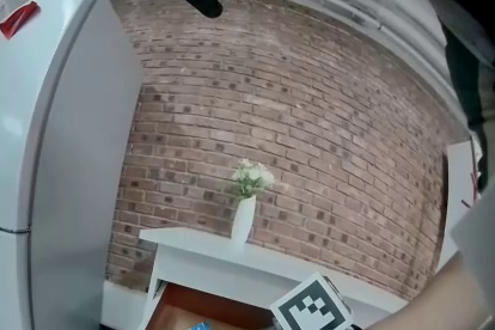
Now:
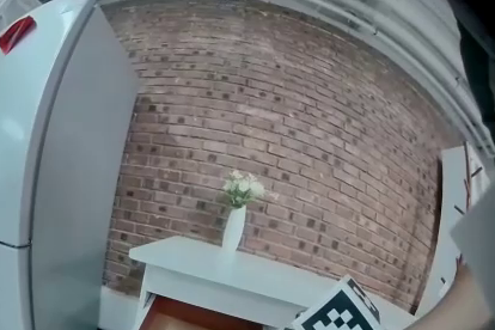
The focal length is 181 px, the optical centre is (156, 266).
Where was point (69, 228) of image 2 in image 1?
[72, 217]
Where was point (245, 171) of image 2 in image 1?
[254, 161]
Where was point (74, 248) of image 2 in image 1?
[77, 238]
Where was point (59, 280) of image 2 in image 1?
[60, 271]
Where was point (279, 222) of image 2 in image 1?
[288, 214]
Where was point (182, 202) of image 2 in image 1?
[189, 192]
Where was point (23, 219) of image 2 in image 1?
[22, 202]
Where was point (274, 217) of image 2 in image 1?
[283, 208]
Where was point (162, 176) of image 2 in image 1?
[167, 166]
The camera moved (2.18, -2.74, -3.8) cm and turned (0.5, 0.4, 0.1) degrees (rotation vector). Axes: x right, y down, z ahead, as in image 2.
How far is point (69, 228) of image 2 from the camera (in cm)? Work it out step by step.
Match in image 1: (72, 217)
Lens distortion: too large to triangulate
Depth by eye ~ 61.8 cm
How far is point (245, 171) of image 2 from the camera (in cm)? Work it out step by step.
Match in image 1: (254, 161)
Lens distortion: too large to triangulate
Depth by eye ~ 76.5 cm
